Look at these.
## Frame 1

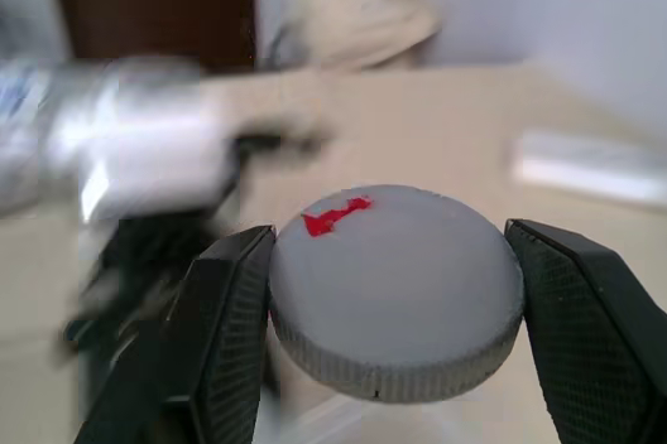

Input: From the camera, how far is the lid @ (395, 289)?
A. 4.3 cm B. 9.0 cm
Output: B. 9.0 cm
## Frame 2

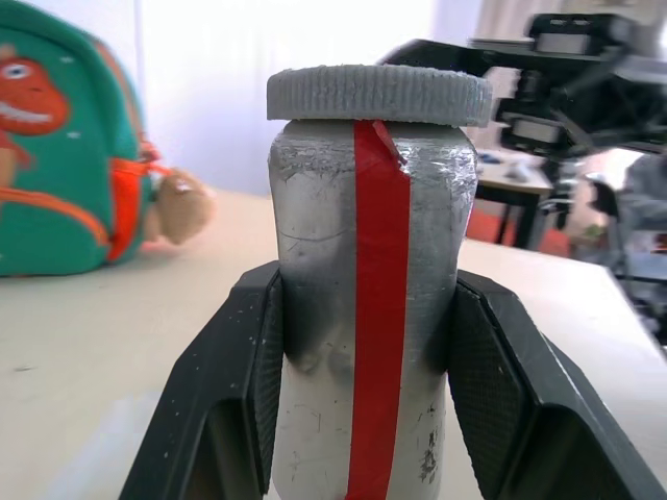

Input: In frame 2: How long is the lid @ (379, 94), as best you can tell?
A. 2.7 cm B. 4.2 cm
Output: B. 4.2 cm
